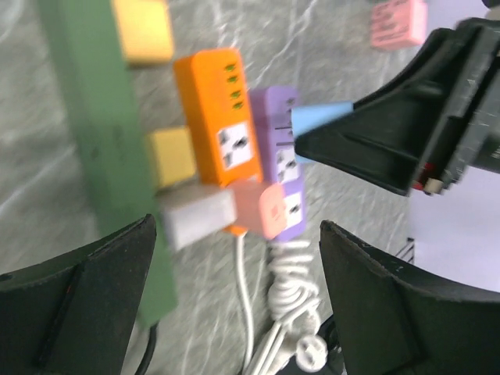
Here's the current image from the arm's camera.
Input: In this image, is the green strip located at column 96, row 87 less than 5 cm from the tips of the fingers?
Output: No.
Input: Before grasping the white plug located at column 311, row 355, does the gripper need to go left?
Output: No.
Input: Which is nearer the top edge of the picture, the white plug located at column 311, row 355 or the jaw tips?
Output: The jaw tips.
